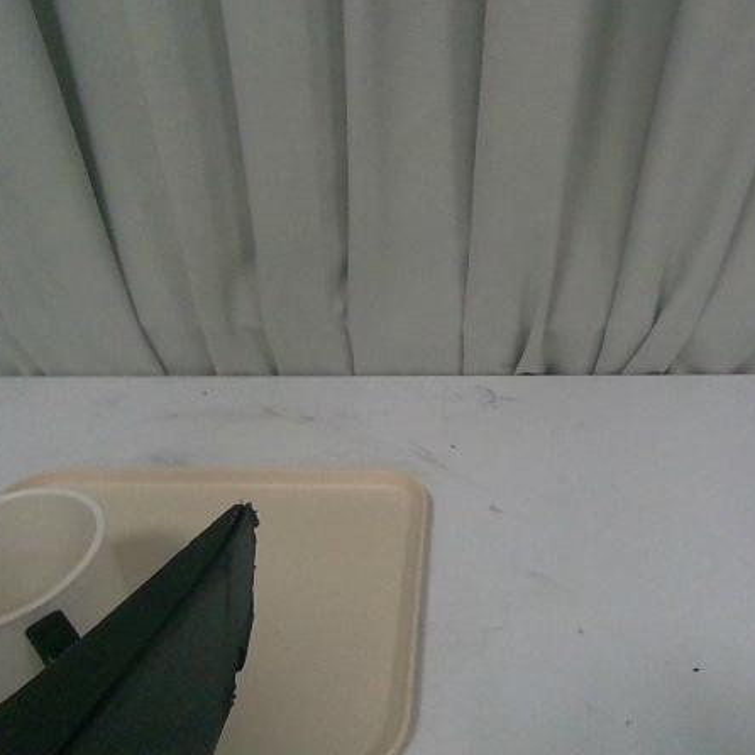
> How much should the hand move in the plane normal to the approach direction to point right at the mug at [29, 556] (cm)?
Left: 24.9 cm, then down: 22.0 cm
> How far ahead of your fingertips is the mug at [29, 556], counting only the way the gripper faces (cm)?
19.7 cm
